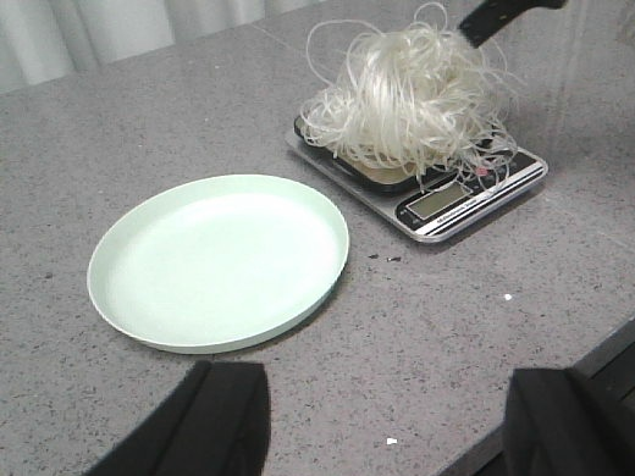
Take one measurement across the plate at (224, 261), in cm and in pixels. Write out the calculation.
True size ≈ 17.9 cm
Edge pixels: (89, 290), (348, 238)
Apparent size = √((348 - 89)² + (290 - 238)²) = 264 px
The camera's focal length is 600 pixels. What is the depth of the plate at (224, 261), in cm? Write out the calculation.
Distance from the camera = focal length × true size / apparent size = 600 × 17.9 / 264 = 40.7 cm
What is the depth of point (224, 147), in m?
0.574
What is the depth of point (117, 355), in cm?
38.9
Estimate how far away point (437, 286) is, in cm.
43.0
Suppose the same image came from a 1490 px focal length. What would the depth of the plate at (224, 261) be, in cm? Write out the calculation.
Distance from the camera = focal length × true size / apparent size = 1490 × 17.9 / 264 = 101.0 cm
